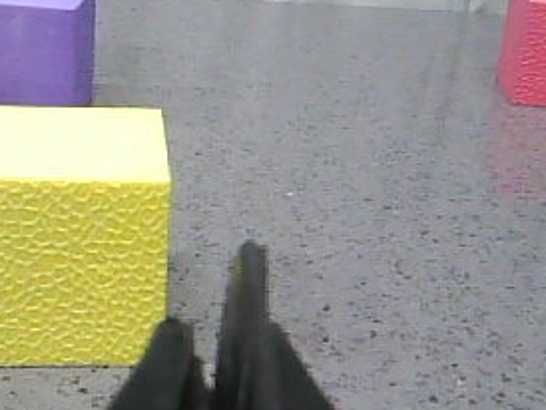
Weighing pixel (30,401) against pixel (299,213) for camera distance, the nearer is pixel (30,401).
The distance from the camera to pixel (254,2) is 76.1 centimeters.
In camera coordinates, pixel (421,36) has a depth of 69.9 centimeters.
